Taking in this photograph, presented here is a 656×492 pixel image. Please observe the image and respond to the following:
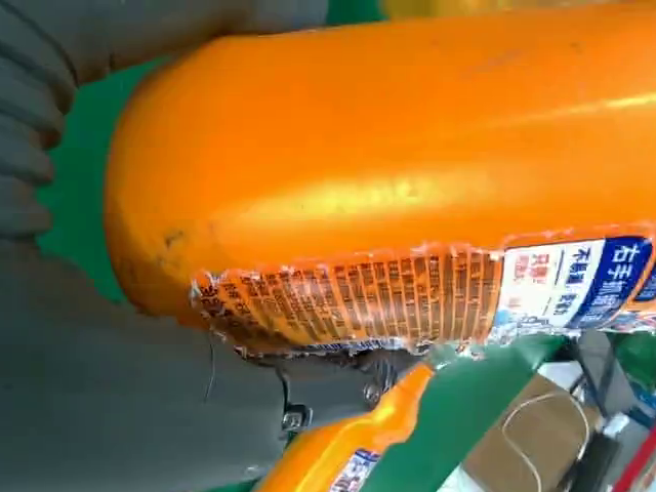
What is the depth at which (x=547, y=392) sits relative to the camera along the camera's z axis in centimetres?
74.8

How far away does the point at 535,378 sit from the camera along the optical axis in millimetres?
763

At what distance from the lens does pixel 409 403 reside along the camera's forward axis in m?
0.383

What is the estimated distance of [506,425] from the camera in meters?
0.737

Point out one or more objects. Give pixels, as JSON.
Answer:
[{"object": "held orange bottle", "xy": [448, 154]}]

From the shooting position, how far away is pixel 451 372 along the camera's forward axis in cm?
56.3

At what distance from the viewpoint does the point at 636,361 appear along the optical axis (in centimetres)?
217.9

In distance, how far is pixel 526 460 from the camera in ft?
2.267
